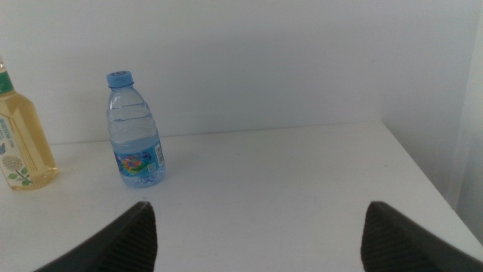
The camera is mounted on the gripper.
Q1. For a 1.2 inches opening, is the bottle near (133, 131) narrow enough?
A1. No.

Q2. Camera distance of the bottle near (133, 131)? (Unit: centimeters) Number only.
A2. 47.6

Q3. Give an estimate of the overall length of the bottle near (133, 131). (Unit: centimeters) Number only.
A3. 16.9

